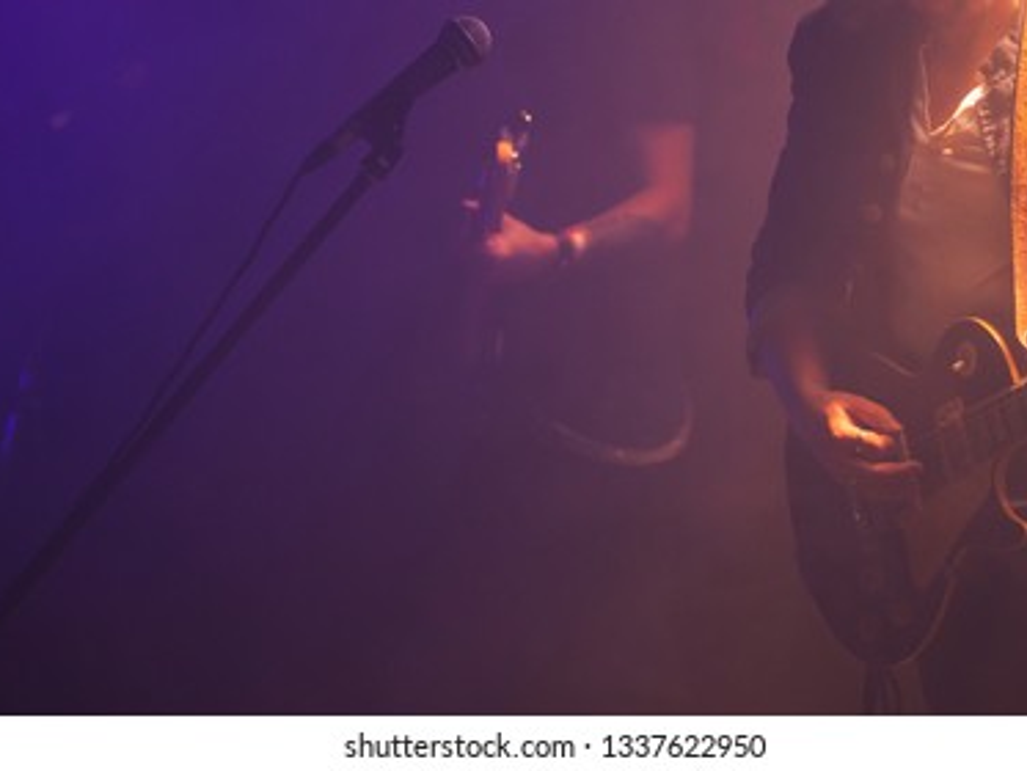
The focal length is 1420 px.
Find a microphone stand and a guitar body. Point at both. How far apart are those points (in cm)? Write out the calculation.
Microphone stand: at (122, 463), depth ≈ 156.2 cm
Guitar body: at (918, 535), depth ≈ 148.4 cm
Difference across the image ≈ 85.6 cm
Depth difference = 156.2 - 148.4 = 7.8 cm
Distance = sqrt(difference across the image^2 + depth difference^2) = sqrt(85.6^2 + 7.8^2) = 86.0 cm
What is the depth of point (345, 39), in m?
2.055
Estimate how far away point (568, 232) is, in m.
1.901
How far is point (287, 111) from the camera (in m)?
2.060
